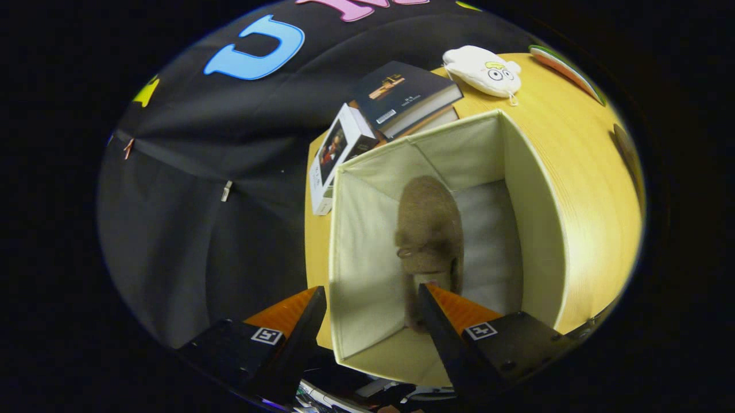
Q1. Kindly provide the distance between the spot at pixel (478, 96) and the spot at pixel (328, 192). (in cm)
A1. roughly 43.8 cm

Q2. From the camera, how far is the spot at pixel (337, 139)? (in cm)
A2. roughly 37.6 cm

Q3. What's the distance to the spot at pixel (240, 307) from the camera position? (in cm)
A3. roughly 52.0 cm

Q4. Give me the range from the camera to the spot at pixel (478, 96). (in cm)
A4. roughly 29.5 cm

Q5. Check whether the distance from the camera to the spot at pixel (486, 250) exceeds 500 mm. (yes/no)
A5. no

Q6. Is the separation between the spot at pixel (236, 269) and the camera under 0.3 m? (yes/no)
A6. no

